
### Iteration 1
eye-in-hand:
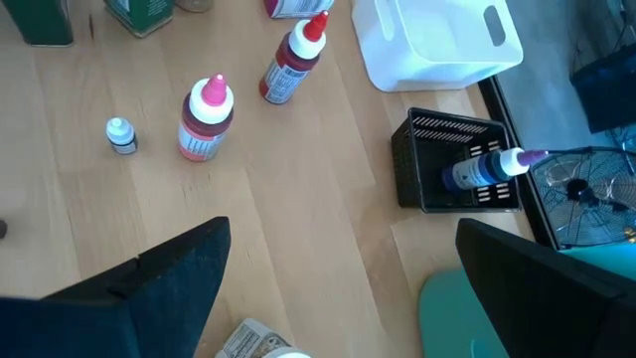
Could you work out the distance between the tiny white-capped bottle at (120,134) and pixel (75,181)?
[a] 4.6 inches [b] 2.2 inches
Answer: b
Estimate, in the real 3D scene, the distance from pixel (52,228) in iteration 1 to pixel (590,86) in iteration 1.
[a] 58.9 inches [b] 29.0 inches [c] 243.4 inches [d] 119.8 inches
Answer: d

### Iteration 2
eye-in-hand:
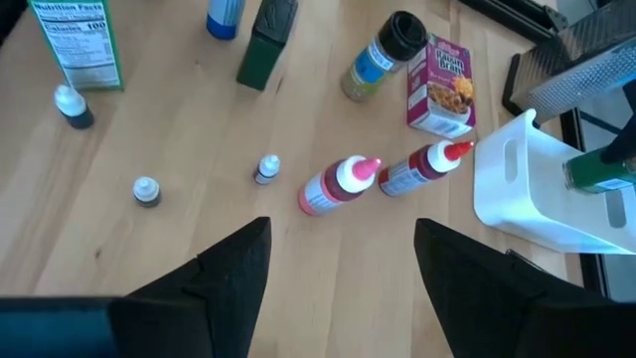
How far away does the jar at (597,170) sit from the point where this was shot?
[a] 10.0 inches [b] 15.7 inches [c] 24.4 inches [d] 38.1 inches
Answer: b
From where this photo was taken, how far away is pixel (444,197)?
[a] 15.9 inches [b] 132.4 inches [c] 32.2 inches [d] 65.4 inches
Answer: a
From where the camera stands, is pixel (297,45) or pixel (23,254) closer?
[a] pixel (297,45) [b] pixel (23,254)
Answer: b

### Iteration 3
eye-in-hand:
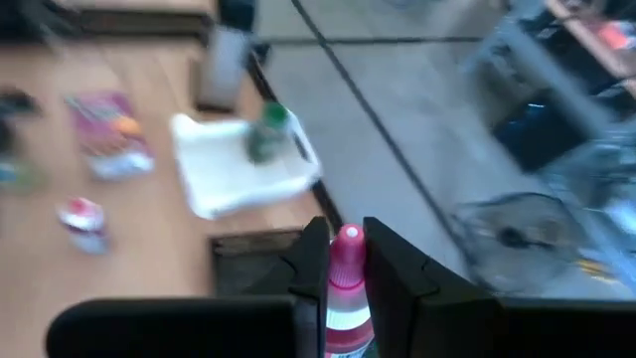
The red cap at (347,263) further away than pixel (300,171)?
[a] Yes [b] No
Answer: b
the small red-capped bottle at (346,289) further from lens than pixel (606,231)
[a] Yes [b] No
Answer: b
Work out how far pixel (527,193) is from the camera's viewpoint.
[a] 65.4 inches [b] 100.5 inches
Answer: a
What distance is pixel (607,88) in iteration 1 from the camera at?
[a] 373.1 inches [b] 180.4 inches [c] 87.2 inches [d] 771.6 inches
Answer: c
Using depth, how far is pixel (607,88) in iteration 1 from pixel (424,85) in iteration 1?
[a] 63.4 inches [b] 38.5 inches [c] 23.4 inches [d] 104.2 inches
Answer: d
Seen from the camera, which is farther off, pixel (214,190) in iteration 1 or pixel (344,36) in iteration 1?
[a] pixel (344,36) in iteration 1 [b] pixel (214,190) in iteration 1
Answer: a
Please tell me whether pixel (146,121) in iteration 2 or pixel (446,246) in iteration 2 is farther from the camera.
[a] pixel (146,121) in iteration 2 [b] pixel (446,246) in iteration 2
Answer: a
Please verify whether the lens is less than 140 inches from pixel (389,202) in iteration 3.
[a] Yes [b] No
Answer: a
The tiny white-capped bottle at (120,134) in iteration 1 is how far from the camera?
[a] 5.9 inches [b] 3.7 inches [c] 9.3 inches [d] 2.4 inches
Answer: c
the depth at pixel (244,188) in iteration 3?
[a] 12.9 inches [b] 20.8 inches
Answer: b
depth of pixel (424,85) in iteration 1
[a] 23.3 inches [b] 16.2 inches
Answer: b
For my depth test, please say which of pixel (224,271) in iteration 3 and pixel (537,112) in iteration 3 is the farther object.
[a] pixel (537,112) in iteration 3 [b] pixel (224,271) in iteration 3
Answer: a
